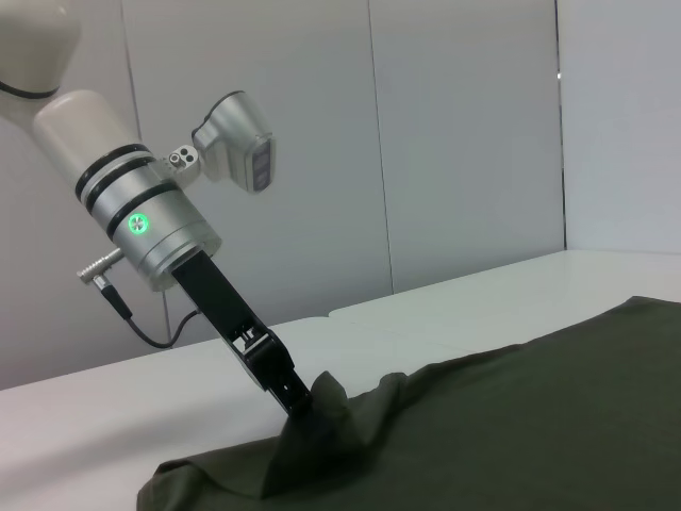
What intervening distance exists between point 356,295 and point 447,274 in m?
0.20

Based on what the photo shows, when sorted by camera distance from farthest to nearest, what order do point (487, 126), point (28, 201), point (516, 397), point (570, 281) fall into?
point (487, 126)
point (570, 281)
point (28, 201)
point (516, 397)

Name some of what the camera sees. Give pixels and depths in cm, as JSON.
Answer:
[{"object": "fabric", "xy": [331, 409], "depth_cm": 47.8}]

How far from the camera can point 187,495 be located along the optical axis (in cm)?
43.6

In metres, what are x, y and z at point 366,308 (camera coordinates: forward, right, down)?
(1.008, 0.031, 0.080)

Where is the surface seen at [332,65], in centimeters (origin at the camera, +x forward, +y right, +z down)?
(107.0, -2.4, -31.7)

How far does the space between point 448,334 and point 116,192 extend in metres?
0.46

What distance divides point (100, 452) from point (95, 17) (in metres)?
0.62

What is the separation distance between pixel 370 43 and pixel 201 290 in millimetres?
758

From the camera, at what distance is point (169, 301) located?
965mm

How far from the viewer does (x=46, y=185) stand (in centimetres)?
87.9

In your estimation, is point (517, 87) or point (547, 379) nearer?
point (547, 379)

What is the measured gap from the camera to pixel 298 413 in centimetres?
46.8

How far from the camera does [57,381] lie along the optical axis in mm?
773

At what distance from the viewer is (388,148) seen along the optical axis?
113.4 centimetres

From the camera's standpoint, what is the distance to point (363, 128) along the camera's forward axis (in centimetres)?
110.7

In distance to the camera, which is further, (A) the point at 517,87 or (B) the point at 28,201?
(A) the point at 517,87

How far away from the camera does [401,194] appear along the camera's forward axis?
3.787 ft
